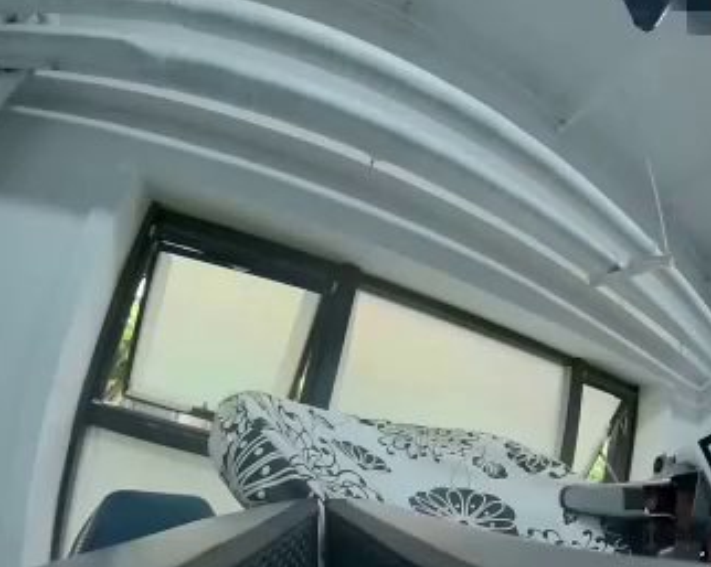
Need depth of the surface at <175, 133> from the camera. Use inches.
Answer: 37.5 in
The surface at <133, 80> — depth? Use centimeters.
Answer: 84.4 cm
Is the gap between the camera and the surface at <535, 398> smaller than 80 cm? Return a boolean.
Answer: False
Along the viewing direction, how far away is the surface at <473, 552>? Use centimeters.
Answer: 6.4 cm
